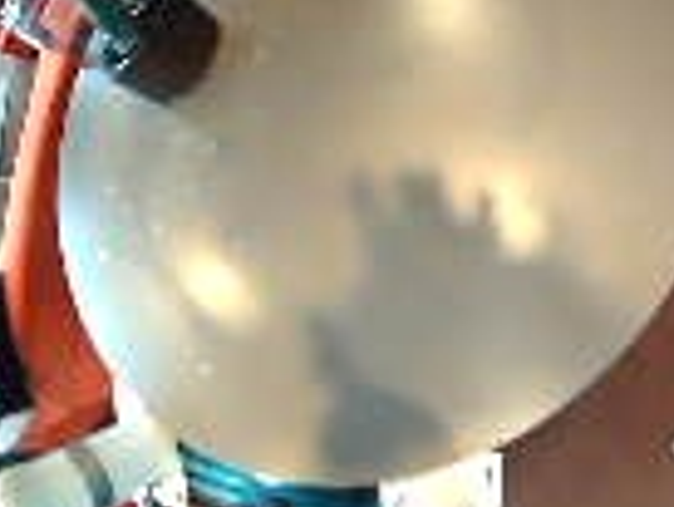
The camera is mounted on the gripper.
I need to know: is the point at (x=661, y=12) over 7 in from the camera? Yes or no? Yes.
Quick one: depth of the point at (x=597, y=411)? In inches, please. 33 in.
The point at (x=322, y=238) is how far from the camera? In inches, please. 14 in.
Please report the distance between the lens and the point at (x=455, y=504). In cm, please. 33 cm.
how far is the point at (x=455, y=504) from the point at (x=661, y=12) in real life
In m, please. 0.56 m.
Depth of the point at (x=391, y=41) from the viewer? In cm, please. 34 cm.
